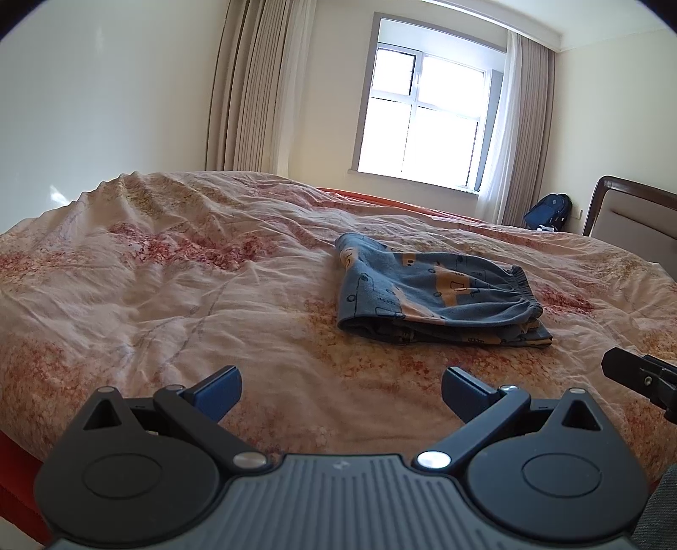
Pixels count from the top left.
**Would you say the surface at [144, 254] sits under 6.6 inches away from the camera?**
no

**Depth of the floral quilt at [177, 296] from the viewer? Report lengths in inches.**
10.8 inches

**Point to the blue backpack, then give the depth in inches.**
[547, 212], 84.1 inches

